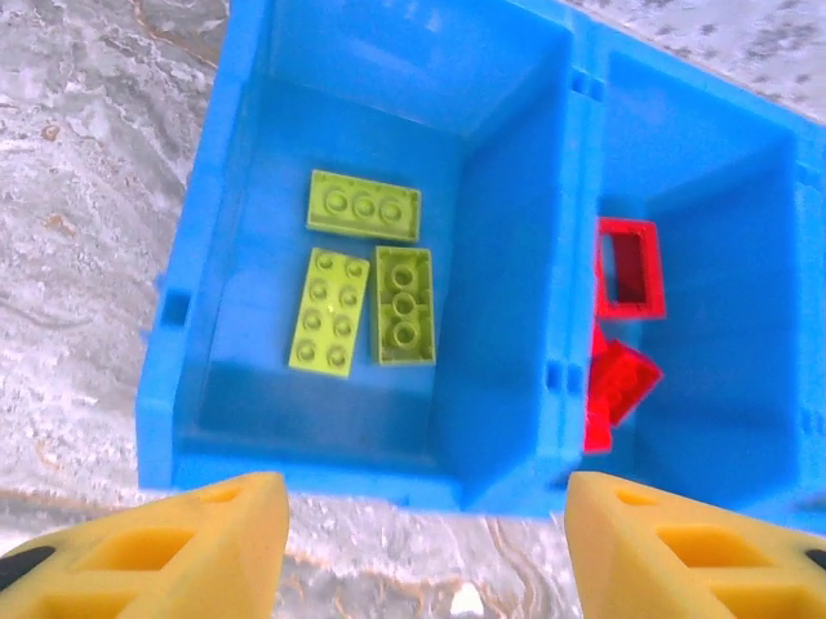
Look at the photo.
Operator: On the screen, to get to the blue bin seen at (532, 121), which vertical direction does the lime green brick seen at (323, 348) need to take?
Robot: Up.
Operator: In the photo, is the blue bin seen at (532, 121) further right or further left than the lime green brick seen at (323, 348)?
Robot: Right.
